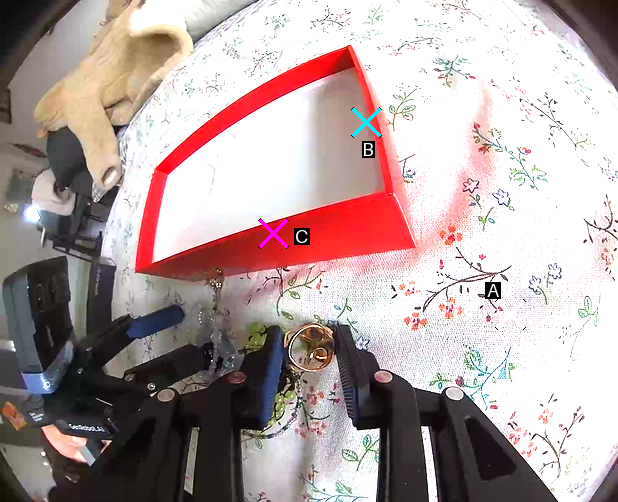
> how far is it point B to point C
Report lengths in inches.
About 2.3 inches apart.
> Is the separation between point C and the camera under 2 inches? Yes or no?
No.
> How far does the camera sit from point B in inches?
Close to 3.2 inches.
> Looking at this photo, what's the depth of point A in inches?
3.1 inches.
